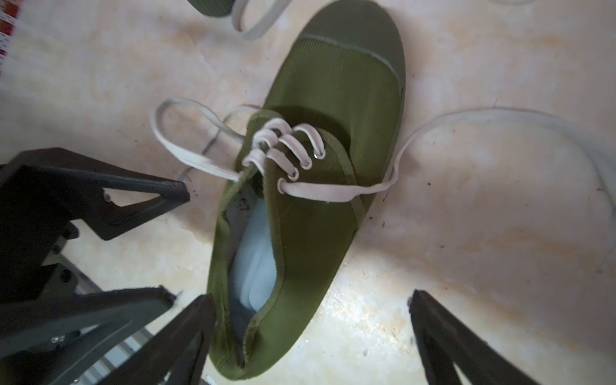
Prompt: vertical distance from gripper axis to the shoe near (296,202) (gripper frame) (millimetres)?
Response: up: 22 millimetres

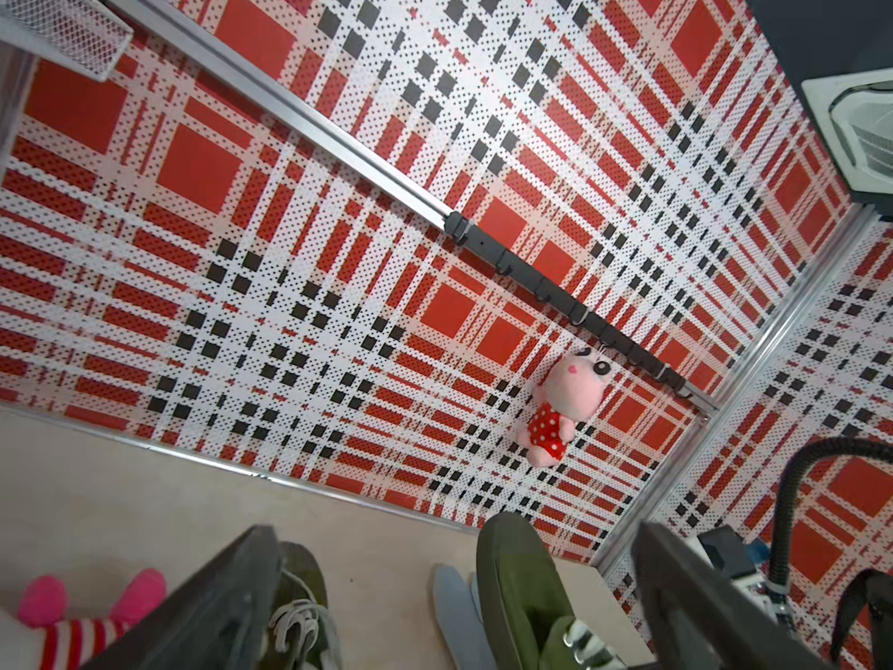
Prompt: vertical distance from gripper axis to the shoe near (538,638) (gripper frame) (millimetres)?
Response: down: 236 millimetres

